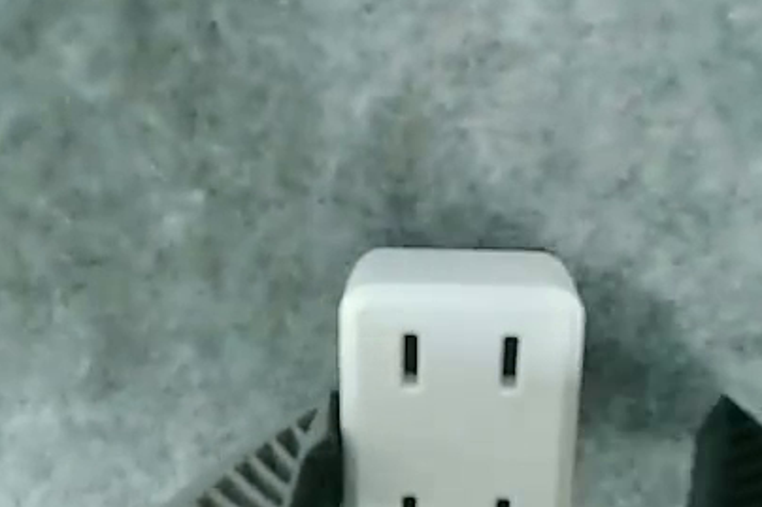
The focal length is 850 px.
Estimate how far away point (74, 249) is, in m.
0.124
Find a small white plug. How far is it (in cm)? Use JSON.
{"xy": [461, 343], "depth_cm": 10.0}
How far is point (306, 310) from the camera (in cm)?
12.5
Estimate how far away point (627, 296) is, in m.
0.120
